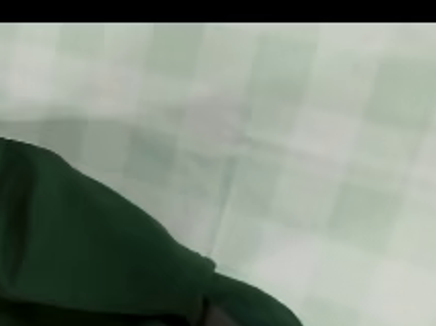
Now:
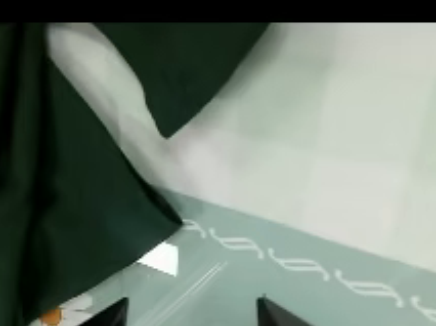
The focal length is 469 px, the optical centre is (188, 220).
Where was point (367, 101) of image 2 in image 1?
out of view
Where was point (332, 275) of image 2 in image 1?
out of view
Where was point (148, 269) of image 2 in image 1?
out of view
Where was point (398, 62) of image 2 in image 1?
[413, 320]
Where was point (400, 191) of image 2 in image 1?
out of view
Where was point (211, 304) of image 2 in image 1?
out of view
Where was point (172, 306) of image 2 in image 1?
out of view
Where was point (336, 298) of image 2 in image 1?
out of view
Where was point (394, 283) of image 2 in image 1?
out of view
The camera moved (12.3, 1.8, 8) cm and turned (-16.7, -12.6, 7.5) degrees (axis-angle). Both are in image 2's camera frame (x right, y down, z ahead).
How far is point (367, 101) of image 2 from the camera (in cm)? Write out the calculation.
In image 1: out of view, so can't triangulate
Estimated depth ~ 18.9 cm
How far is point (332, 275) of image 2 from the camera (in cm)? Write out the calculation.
In image 1: out of view, so can't triangulate
Estimated depth ~ 23.8 cm
